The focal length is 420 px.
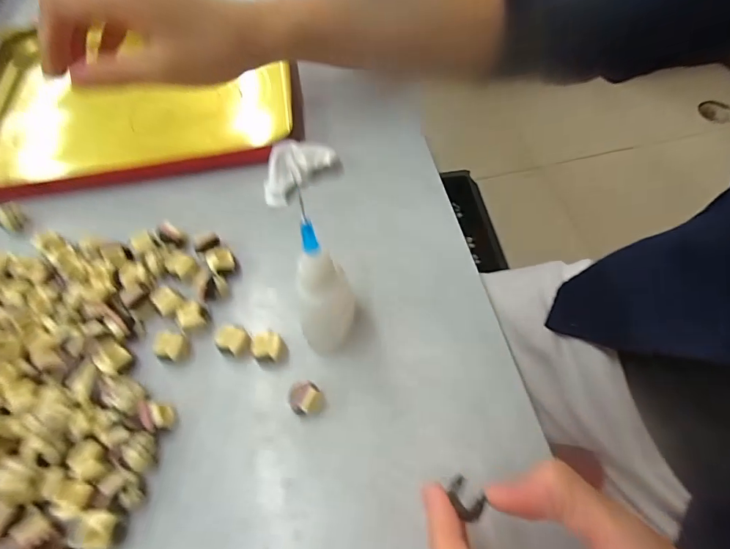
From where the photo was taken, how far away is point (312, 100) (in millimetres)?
336

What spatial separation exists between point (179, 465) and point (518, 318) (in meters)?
0.33

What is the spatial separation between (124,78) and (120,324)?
15.0 centimetres

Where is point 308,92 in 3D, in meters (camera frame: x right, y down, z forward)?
(-0.045, -0.144, 0.333)

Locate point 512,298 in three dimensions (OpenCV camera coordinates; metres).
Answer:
(0.153, 0.025, 0.436)

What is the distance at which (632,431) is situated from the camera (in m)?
0.33

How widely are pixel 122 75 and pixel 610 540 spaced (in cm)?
33.3

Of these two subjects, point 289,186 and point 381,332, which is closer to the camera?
point 381,332

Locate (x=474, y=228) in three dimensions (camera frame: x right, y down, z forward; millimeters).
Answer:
(298, -125, 1147)

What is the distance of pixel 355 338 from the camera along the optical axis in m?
0.23

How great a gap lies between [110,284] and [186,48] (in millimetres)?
148

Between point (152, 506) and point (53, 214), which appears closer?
point (152, 506)

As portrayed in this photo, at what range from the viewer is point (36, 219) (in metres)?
0.28

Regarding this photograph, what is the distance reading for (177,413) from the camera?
21.6cm

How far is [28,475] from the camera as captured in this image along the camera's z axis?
0.18m

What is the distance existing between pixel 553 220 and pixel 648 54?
100.2 cm

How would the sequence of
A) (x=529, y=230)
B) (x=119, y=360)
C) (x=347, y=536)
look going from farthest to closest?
(x=529, y=230) > (x=119, y=360) > (x=347, y=536)

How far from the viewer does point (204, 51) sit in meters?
0.26

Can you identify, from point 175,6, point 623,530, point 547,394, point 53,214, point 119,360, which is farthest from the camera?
point 547,394

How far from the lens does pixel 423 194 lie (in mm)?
285

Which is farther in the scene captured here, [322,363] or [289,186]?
[289,186]

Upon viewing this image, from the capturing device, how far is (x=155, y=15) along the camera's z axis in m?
0.24

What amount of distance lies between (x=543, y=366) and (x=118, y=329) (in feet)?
1.14
